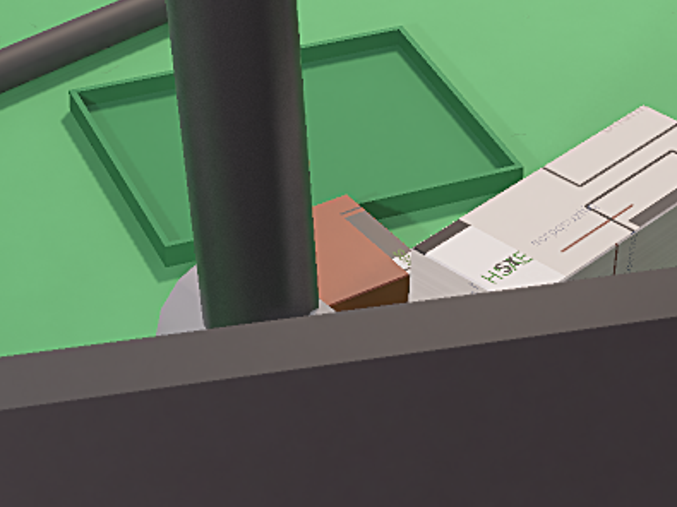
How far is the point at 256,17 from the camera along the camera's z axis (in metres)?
0.896

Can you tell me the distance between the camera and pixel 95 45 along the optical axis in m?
1.449

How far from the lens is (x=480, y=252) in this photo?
0.979 meters

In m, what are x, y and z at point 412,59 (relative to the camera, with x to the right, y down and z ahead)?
(0.046, -0.122, 1.461)

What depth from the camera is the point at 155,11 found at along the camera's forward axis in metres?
1.474

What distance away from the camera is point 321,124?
1399 millimetres

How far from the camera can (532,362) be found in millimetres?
578

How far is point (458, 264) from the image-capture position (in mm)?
971

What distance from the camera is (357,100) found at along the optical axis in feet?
4.666

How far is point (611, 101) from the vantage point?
4.701 feet

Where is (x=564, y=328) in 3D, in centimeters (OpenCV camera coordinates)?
(5.6, 1.8, 57.6)
